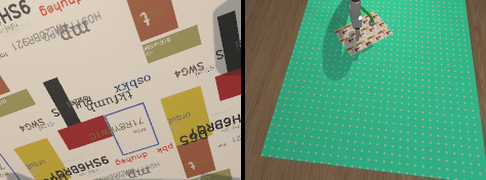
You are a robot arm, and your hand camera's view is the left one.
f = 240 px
> Calculate the distance from the surface at 81,142 to the surface at 143,79.
1) 11.6 centimeters
2) 4.3 centimeters
3) 7.0 centimeters
4) 2.6 centimeters
2
> Tell me how far into the scene the surface at 143,79 sits, measured from the camera.
1) 4.7 centimeters
2) 10.3 centimeters
3) 3.2 centimeters
4) 6.9 centimeters
2
> From the camera, how far is the surface at 129,98?
1) 10.6 centimeters
2) 16.8 centimeters
1
> What's the distance between the surface at 23,8 and the surface at 199,137?
1) 9.1 centimeters
2) 5.8 centimeters
3) 22.2 centimeters
4) 14.2 centimeters
1
> Looking at this photo, is the surface at 1,163 or the surface at 23,8 farther from where the picture was taken?
1) the surface at 1,163
2) the surface at 23,8
1
> Tell me the distance from the viewpoint to the surface at 199,137.
1) 11.2 centimeters
2) 22.9 centimeters
1
